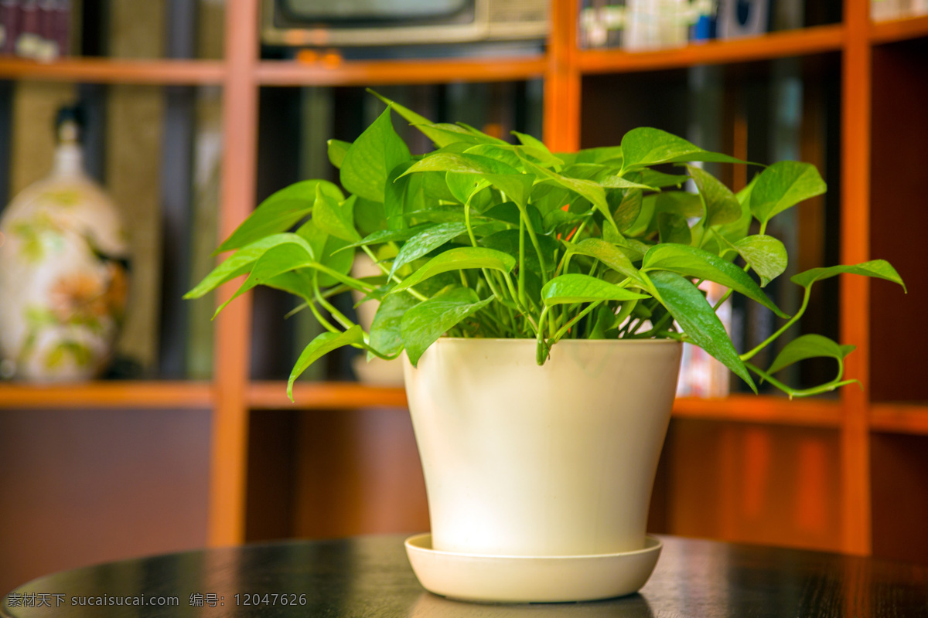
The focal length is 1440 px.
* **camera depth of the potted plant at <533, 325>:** 92cm
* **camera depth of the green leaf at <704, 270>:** 88cm
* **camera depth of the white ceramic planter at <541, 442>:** 95cm
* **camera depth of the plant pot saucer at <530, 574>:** 94cm
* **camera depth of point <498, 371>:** 94cm
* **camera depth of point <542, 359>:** 93cm
